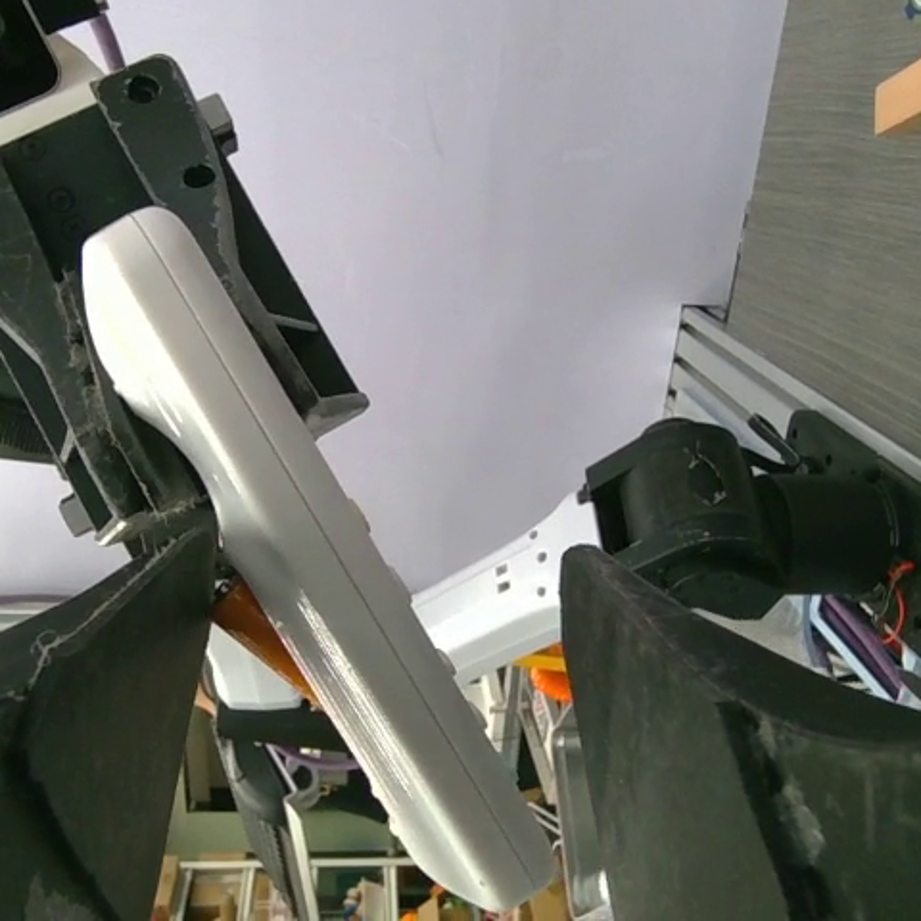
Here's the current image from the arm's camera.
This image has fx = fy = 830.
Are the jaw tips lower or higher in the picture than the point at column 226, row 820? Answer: higher
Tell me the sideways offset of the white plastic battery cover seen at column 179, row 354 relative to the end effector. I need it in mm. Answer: 29 millimeters to the left
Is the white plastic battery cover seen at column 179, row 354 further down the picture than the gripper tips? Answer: no
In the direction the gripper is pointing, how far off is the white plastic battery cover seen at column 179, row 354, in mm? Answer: 5 millimeters
